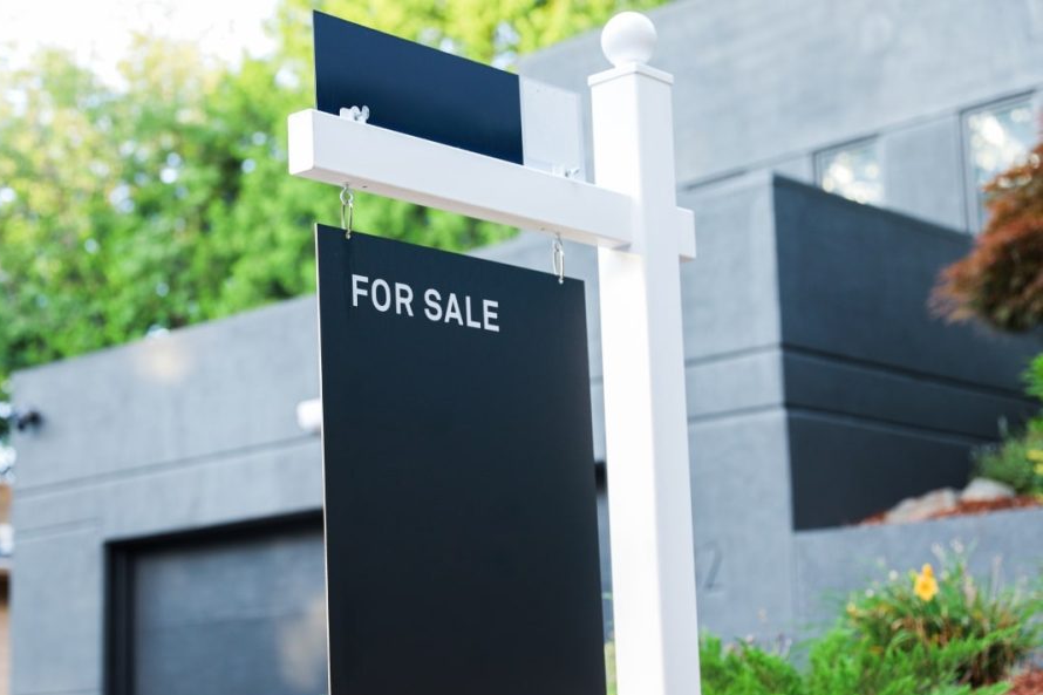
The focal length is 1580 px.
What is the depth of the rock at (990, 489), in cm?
957.0
